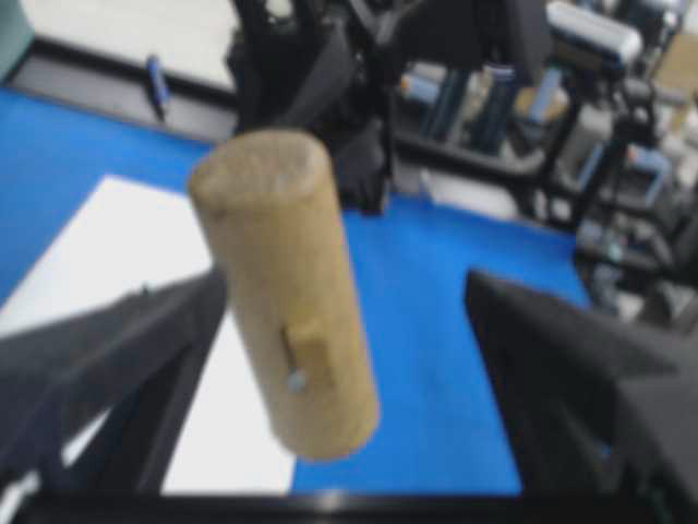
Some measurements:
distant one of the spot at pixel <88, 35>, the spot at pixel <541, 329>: the spot at pixel <88, 35>
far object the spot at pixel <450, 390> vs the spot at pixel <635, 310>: the spot at pixel <635, 310>
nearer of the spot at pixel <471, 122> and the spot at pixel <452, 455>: the spot at pixel <452, 455>
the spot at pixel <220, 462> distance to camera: 45.3 centimetres
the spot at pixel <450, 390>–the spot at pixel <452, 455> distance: 7.1 centimetres
